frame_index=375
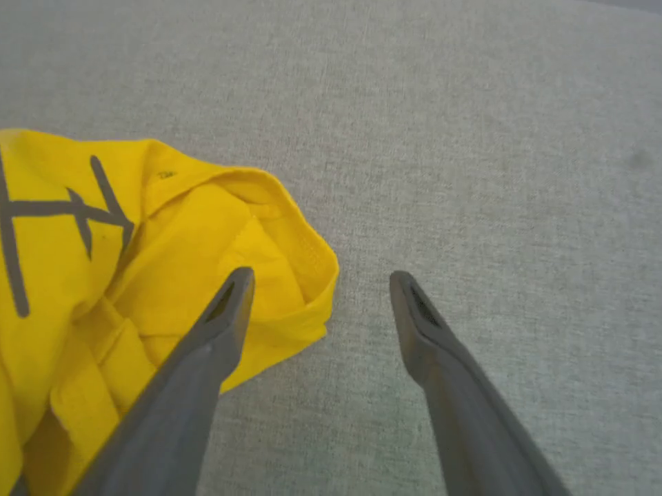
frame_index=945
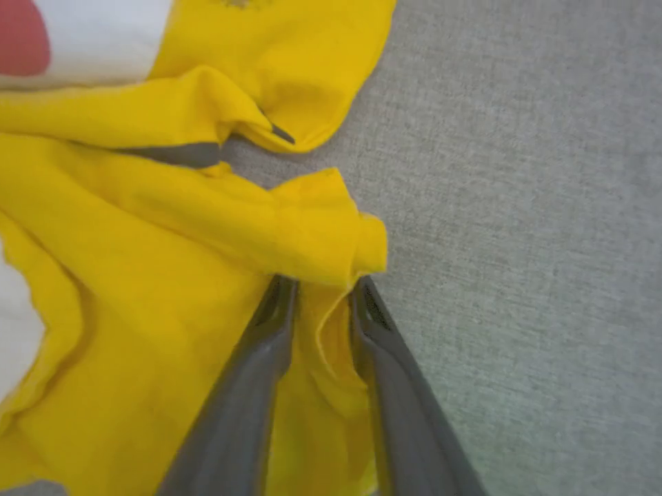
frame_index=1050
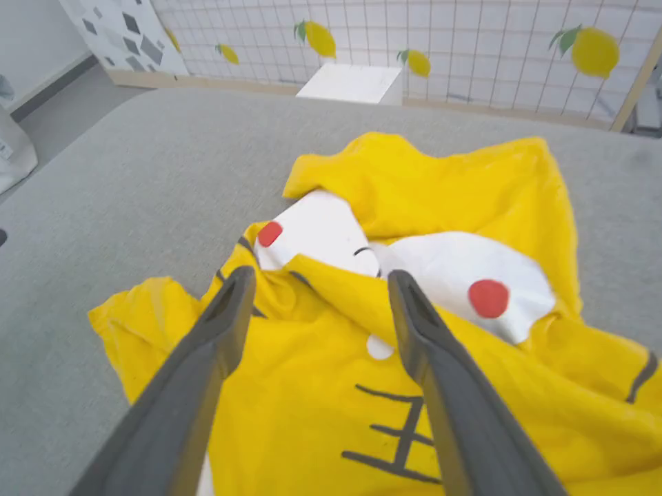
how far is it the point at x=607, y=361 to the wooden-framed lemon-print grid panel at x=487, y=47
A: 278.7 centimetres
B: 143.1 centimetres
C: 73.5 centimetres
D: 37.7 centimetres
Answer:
C
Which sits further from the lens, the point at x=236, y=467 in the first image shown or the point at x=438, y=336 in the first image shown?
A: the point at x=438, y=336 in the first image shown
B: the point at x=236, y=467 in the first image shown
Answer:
B
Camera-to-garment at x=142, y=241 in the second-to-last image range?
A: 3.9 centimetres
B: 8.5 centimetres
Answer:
B
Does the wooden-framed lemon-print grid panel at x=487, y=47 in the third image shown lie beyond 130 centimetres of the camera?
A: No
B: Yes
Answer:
A
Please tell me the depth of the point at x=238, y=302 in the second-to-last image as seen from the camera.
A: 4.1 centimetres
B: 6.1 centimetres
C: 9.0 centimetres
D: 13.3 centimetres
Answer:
C
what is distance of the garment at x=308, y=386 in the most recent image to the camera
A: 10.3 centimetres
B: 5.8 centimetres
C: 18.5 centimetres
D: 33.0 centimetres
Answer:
C
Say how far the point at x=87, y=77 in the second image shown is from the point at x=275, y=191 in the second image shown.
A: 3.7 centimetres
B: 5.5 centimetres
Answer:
B
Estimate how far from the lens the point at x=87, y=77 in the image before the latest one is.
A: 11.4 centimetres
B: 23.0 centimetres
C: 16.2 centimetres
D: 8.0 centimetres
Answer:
D
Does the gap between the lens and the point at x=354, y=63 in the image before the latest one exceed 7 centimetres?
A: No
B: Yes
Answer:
B
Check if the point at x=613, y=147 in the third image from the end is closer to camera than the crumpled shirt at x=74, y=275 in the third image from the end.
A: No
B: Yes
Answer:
A
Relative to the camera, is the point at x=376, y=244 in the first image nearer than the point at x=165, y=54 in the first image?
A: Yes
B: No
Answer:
A
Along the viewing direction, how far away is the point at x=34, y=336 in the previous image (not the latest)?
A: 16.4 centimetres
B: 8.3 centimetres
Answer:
B
